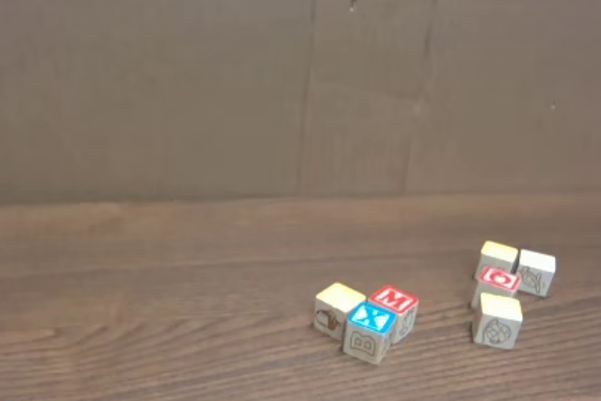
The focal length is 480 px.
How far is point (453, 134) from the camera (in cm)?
63.4
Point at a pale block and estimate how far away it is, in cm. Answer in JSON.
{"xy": [499, 318], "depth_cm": 37.0}
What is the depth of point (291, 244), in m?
0.520
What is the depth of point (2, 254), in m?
0.476
